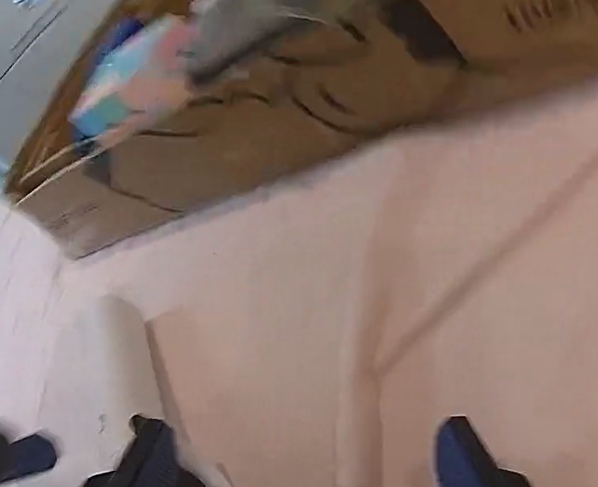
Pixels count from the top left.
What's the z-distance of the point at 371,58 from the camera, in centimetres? Its depth is about 23.1 cm.
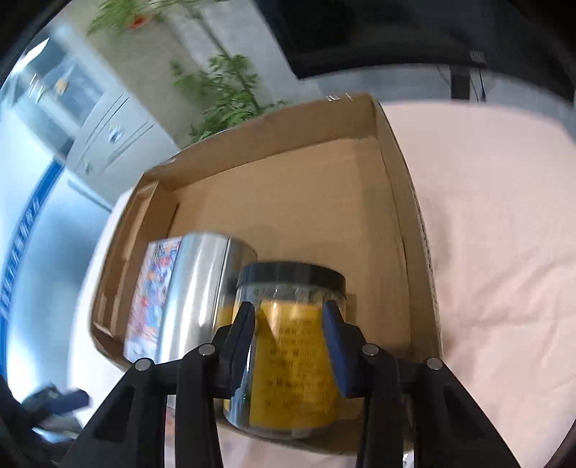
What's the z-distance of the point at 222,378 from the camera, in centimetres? Its depth is about 6.7 cm.
